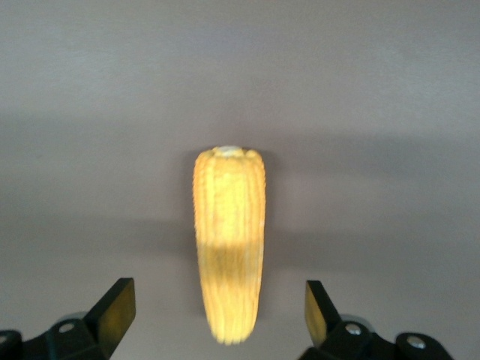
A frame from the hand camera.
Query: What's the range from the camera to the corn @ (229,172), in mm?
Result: In camera coordinates, the corn @ (229,172) has a depth of 186 millimeters.
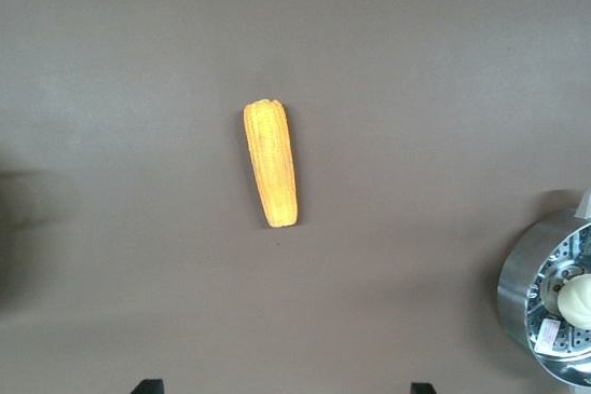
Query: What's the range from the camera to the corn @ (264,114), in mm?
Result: In camera coordinates, the corn @ (264,114) has a depth of 490 millimeters.
